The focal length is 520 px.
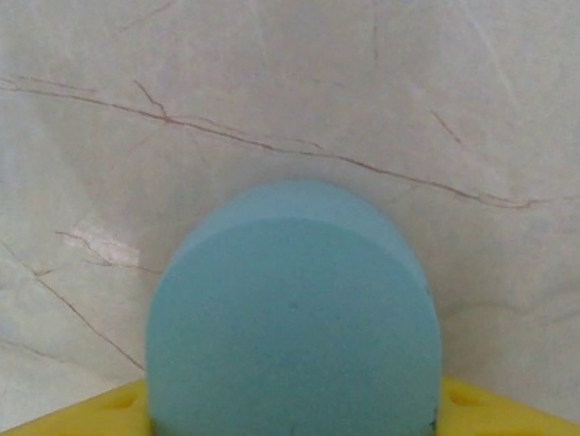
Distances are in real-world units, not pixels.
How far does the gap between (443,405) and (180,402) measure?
3.9 centimetres

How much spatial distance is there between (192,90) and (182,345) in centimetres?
3.9

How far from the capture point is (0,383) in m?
0.104

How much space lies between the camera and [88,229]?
0.299 ft

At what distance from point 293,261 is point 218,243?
0.010 meters

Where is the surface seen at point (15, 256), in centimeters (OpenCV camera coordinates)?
(-5.1, 0.7, 9.4)

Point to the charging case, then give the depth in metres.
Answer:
[293,337], 0.069 metres

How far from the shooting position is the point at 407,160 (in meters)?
0.083

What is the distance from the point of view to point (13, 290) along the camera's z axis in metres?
0.096

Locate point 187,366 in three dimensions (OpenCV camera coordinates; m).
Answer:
(-0.014, 0.020, 0.071)

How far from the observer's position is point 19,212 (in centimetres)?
9.1

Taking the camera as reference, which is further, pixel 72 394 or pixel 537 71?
pixel 72 394

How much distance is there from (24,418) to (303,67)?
90mm

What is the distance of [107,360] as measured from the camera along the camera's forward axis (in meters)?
0.100

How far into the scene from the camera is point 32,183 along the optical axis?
0.292ft

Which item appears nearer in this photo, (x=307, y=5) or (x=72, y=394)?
(x=307, y=5)

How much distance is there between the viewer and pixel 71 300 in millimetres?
96
